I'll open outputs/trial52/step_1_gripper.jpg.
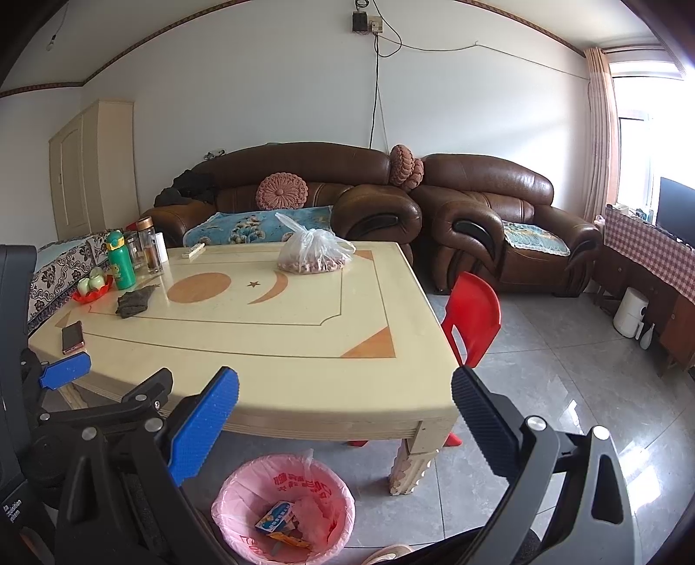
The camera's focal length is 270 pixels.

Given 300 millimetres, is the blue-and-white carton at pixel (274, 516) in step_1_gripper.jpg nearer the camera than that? no
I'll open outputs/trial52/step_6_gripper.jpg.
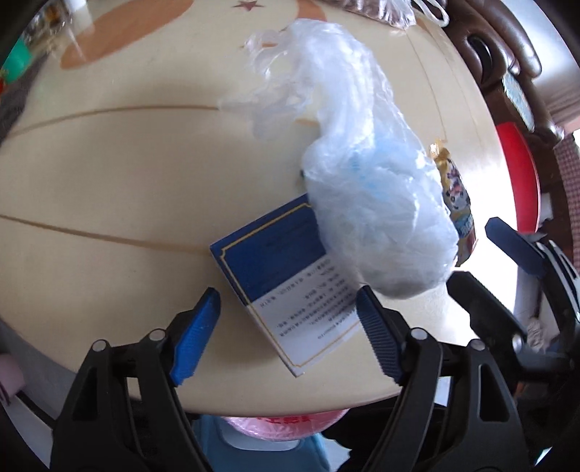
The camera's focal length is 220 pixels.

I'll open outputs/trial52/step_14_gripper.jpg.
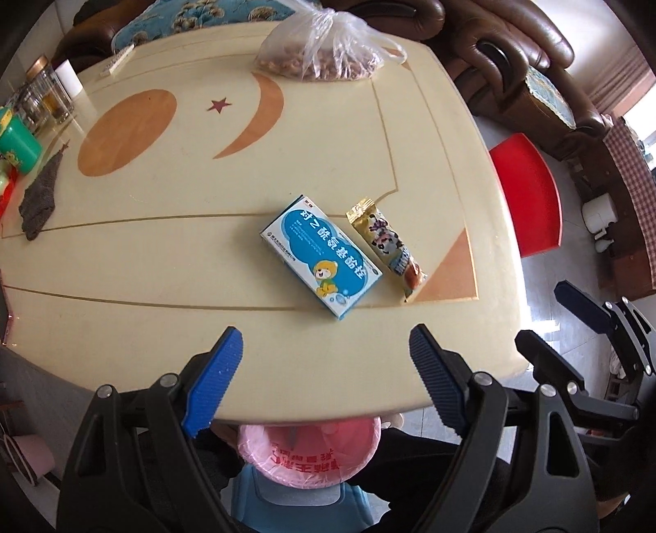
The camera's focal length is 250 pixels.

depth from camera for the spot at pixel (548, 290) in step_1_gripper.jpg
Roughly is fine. 1537 millimetres
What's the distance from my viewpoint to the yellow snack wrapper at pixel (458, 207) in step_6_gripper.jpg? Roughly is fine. 150 millimetres
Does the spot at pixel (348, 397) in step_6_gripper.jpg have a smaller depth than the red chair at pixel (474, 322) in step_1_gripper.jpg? yes
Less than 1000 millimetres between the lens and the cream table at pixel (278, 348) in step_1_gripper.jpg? yes
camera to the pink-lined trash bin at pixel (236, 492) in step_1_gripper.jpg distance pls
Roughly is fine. 403 millimetres
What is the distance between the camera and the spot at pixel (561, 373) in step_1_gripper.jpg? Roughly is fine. 946 millimetres
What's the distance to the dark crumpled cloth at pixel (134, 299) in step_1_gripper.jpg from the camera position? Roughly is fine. 585 millimetres
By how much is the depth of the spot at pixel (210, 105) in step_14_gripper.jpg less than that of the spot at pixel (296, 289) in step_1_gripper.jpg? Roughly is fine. 404 millimetres
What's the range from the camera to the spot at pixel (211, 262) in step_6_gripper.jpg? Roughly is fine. 126 millimetres
